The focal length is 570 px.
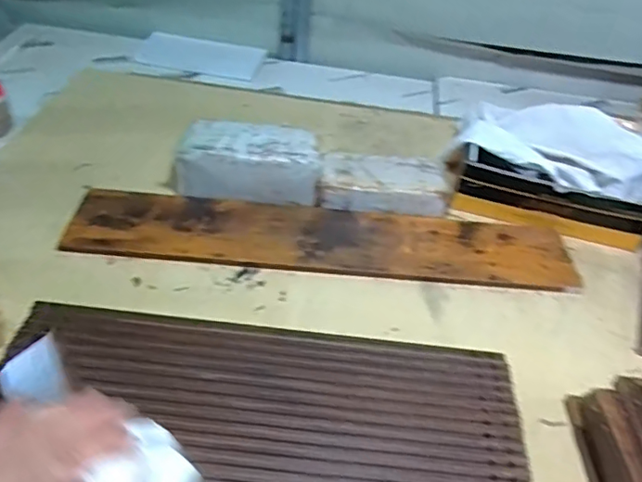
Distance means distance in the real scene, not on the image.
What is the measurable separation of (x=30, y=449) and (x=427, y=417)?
0.390 m

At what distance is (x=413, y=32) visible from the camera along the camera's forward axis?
4.534ft

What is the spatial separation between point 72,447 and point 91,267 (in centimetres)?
44.0

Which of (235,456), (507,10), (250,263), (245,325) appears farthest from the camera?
(507,10)

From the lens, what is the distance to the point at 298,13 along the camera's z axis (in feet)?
4.040

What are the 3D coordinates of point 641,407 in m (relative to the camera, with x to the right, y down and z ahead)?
(0.316, 0.164, 0.558)

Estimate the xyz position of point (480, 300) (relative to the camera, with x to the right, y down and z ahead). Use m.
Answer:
(0.224, 0.084, 0.796)

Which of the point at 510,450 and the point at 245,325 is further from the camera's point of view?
the point at 245,325

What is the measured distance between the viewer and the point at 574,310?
797 millimetres

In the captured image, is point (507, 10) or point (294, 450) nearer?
point (294, 450)

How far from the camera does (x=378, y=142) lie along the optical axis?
1.136m

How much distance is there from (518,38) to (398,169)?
79.0cm

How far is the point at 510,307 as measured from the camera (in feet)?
2.596

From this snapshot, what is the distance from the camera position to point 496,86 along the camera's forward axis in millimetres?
1309

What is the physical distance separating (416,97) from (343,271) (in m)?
0.634

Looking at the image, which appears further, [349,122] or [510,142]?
[349,122]

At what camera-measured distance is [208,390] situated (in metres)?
0.602

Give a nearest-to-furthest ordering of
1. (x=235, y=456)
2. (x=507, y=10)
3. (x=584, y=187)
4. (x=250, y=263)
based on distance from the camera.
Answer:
(x=235, y=456) < (x=250, y=263) < (x=584, y=187) < (x=507, y=10)

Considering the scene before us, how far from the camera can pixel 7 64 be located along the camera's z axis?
0.935m

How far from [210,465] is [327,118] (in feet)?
2.436

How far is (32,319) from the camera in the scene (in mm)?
647

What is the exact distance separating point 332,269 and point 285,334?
16.5 centimetres

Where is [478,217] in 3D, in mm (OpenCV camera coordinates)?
(259, -39, 931)
